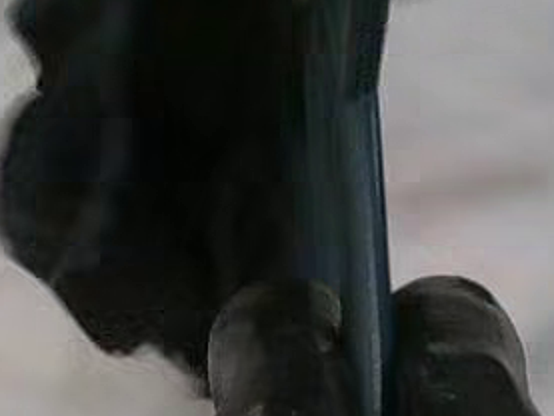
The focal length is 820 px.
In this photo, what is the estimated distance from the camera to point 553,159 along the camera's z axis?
3.129ft

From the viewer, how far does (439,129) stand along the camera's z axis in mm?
972

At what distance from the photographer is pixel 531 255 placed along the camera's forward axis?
0.90 m

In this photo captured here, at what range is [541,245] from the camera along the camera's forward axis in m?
0.90

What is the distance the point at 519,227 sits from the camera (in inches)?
35.91

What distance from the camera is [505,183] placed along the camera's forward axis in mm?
938

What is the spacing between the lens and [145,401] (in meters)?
0.84

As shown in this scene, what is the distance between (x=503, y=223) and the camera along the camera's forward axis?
0.91m

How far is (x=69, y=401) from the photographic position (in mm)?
835
